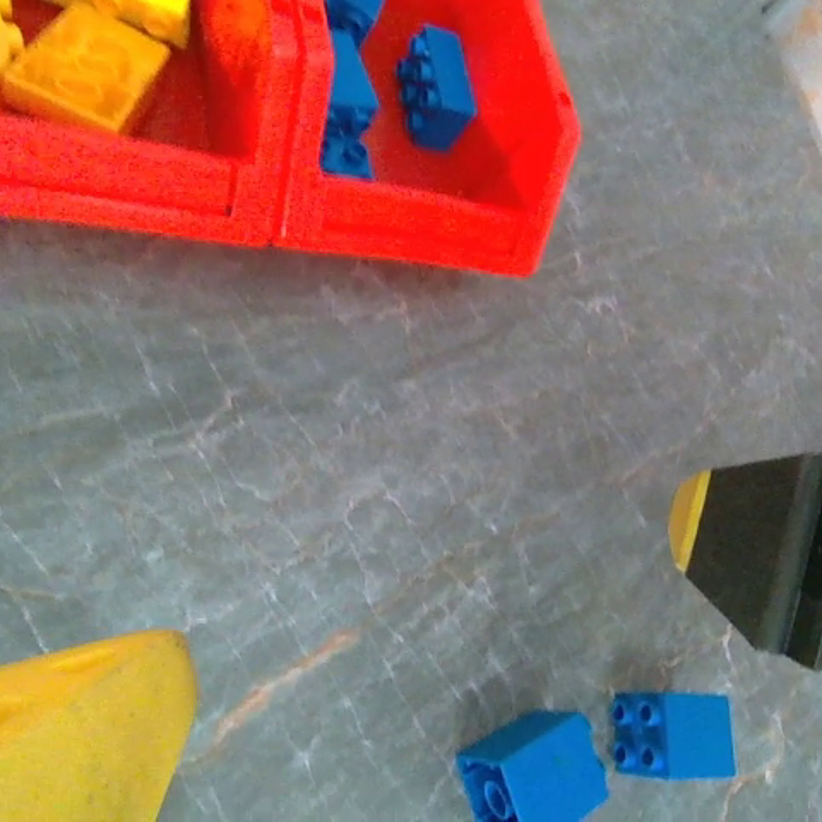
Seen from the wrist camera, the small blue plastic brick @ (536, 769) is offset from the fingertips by 0.7cm right.
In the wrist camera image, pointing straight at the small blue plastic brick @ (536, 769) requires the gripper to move down.
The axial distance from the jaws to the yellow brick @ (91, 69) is 18.6cm.
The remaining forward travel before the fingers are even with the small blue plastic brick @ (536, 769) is 8.4cm.
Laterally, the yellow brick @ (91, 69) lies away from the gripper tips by 14.8cm left.
